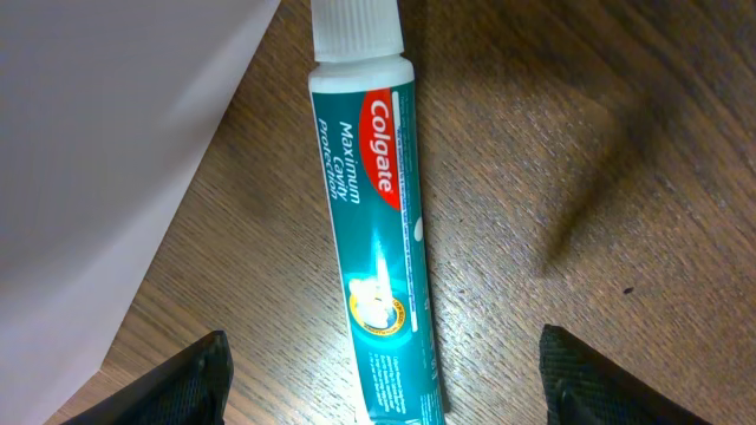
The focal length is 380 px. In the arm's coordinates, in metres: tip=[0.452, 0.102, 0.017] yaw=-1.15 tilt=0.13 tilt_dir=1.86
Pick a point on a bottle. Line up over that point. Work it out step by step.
Bottle: at (363, 76)
Going straight down, the gripper lands at: (377, 330)
Error right in the image ≈ -0.003 m
Error up in the image ≈ 0.064 m
Image right, in the arm's axes = (cos(yaw), sin(yaw)) = (cos(-1.15), sin(-1.15)) = (0.408, -0.913)
Image up, in the arm's axes = (-sin(yaw), cos(yaw)) = (0.913, 0.408)
Move = error right × image right + error up × image up = -0.003 × (0.408, -0.913) + 0.064 × (0.913, 0.408) = (0.057, 0.029) m
Goal = tip + move = (0.452, 0.102) + (0.057, 0.029) = (0.509, 0.131) m
Length of the move = √(0.057² + 0.029²) = 0.064 m
Lined up before moving (within 0.02 m)? 0.064 ≥ 0.02, so no
